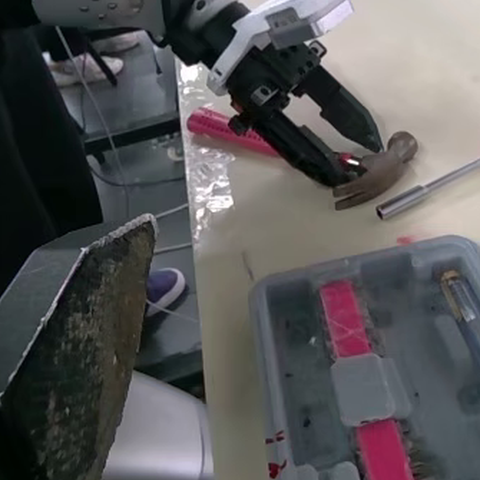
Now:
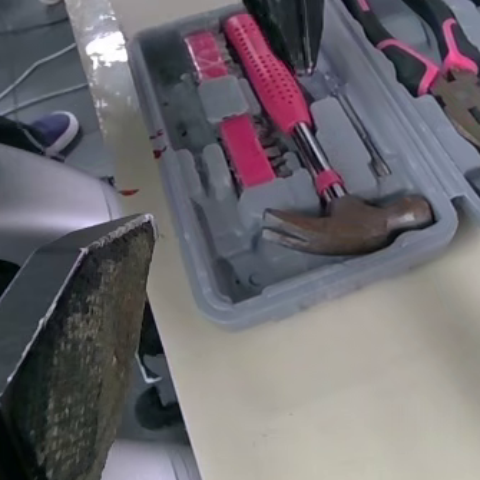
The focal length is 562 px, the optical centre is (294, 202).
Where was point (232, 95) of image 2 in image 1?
[375, 385]
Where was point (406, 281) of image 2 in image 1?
out of view
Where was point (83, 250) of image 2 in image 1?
on the gripper
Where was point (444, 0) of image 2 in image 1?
out of view
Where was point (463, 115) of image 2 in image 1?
out of view
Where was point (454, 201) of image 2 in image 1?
out of view
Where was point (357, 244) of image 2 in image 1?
out of view
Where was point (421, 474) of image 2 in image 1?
out of view
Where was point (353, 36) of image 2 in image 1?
out of view
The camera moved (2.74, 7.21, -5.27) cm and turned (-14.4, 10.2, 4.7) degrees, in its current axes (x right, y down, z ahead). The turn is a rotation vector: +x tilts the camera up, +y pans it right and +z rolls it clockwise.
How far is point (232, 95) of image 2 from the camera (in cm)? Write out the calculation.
Match in image 1: (375, 385)
Lens distortion: small
Corrected for the turn = (375, 385) rotated by (14.4, -10.2, -4.7) degrees = (281, 234)
Shift in y = 234 - 95 = 139 px
Pixels from centre = 234 - 202 = 32 px
Depth = (focal length · move down - pixels from centre · move ahead) / shift = (562 · 7.21 - 32 · (-5.27)) / 139 = (4052.02 - (-168.64)) / 139 = 4220.66 / 139 = 30.4 cm
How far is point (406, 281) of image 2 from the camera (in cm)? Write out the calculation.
Match in image 1: out of view, so can't triangulate
Depth by eye ≈ 25.1 cm
